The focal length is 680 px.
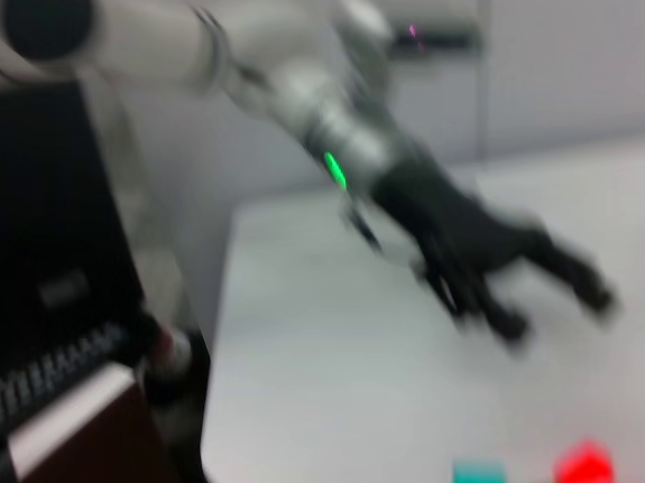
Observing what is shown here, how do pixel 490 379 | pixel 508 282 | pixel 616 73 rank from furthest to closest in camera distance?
1. pixel 616 73
2. pixel 508 282
3. pixel 490 379

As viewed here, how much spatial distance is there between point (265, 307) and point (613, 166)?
0.465 meters

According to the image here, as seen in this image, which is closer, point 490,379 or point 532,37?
point 490,379

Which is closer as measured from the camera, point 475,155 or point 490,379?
point 490,379

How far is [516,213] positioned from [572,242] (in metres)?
0.085

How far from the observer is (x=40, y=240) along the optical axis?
702 mm

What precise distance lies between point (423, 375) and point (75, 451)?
0.487m

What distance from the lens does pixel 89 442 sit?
83.7 cm

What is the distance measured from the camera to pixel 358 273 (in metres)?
0.696

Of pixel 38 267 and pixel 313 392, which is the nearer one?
pixel 313 392

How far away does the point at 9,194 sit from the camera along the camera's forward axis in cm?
66.6

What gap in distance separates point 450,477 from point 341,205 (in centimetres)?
41.5

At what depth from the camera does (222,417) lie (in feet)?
1.785

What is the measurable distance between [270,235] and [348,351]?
0.795ft

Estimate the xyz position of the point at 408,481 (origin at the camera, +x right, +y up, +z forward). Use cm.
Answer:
(5.9, -16.4, 46.4)

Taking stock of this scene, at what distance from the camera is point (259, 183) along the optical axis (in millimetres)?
793

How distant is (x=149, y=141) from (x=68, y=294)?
0.190 metres

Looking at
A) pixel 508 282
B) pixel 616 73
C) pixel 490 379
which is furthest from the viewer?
pixel 616 73

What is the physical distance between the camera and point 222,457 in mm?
508

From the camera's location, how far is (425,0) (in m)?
0.698

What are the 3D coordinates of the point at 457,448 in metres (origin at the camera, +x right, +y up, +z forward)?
(0.095, -0.147, 0.482)

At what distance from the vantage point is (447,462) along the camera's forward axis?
1.551 ft

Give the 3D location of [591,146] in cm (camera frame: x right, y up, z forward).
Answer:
(31.0, 11.0, 79.0)
